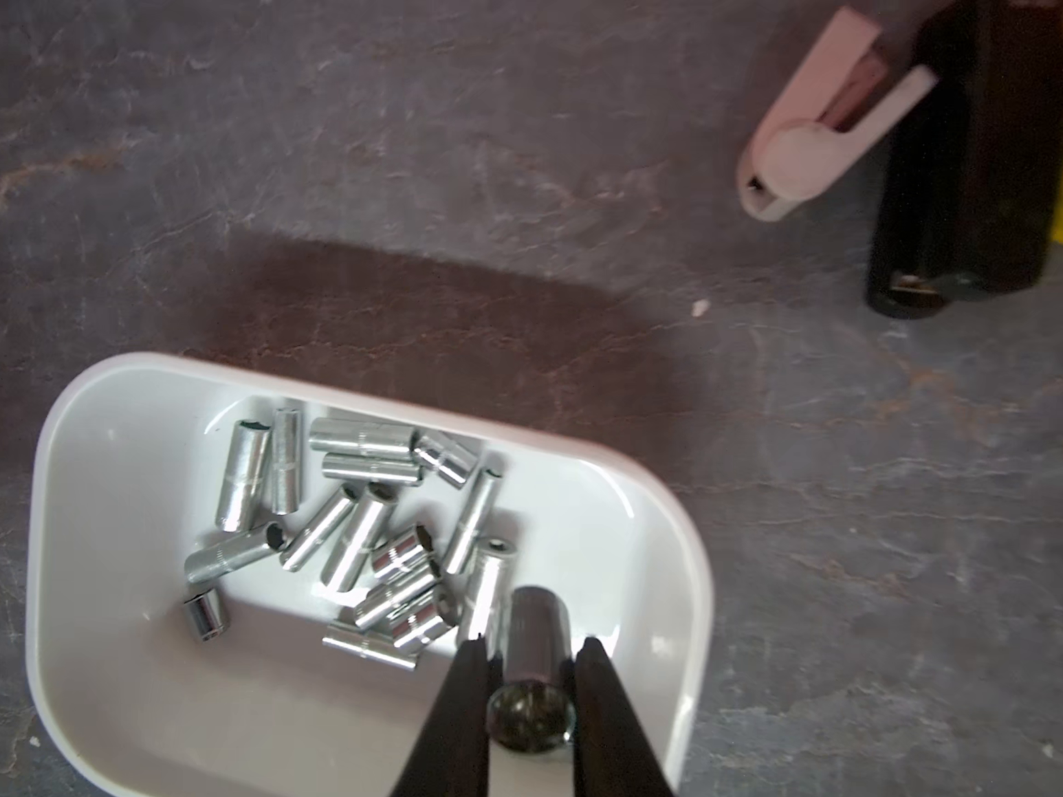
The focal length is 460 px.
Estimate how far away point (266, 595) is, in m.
0.24
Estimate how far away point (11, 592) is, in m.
0.26
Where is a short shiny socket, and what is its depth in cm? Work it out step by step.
Position in the image: (437, 451)
Edge pixels: (416, 438), (470, 474)
Apparent span = √((470 − 416)² + (474 − 438)²) = 65 px
Real span ≈ 2.9 cm
Distance from the camera = focal length × real span ÷ apparent span = 460 × 2.9 ÷ 65 = 20.5 cm
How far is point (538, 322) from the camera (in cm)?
21.0
